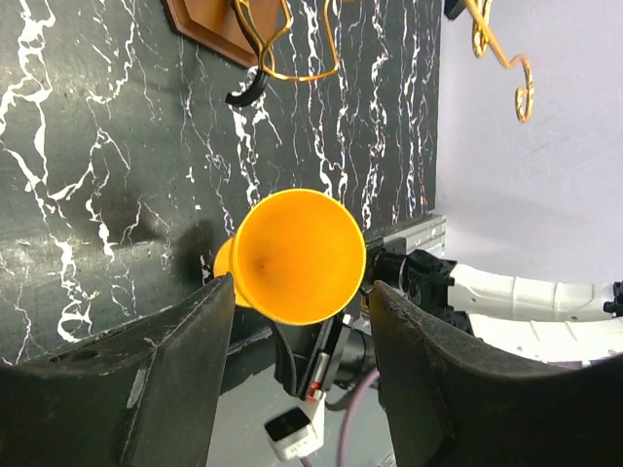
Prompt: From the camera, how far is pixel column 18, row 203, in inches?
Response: About 11.2 inches.

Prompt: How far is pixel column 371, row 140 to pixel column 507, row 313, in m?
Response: Straight line: 0.330 meters.

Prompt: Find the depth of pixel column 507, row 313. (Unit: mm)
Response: I'd say 517 millimeters.

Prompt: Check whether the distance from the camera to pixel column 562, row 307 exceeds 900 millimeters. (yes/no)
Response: No

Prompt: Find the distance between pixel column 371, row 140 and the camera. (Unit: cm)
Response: 62.5 centimeters.

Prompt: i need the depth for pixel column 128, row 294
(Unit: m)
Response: Close to 0.357 meters.

